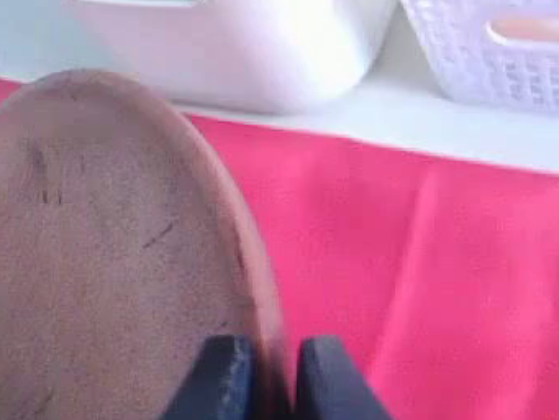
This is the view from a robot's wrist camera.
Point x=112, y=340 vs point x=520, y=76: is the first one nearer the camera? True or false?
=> True.
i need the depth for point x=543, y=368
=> Approx. 0.305 meters.
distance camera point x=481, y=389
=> Approx. 0.310 meters.
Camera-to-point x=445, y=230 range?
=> Approx. 0.339 meters.
